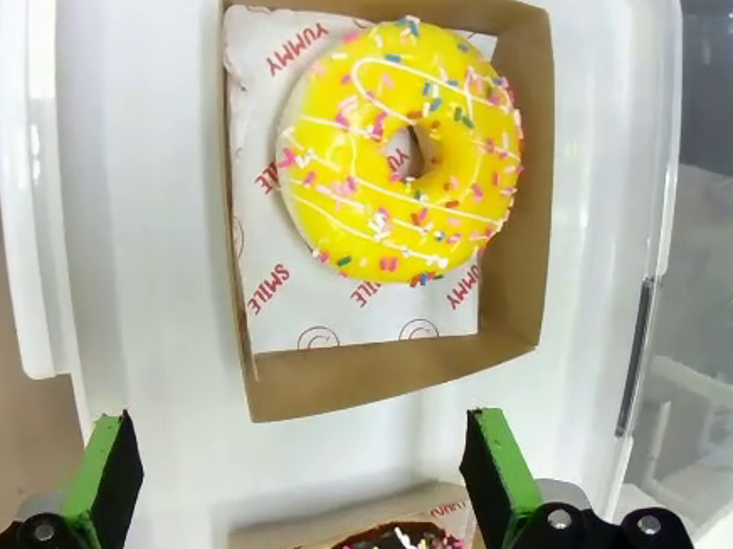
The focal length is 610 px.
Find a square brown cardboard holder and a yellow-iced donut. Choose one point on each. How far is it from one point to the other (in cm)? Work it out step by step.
Square brown cardboard holder: at (290, 381), depth ≈ 21.7 cm
Yellow-iced donut: at (382, 225), depth ≈ 20.1 cm
Offset in the image plane ≈ 6.5 cm
Depth offset = 21.7 − 20.1 = 1.6 cm
Straight-line distance = √(offset in the image plane² + depth offset²) = √(6.5² + 1.6²) = 6.7 cm
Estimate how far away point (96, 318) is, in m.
0.20
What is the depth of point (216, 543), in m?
0.24
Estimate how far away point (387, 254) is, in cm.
20.6
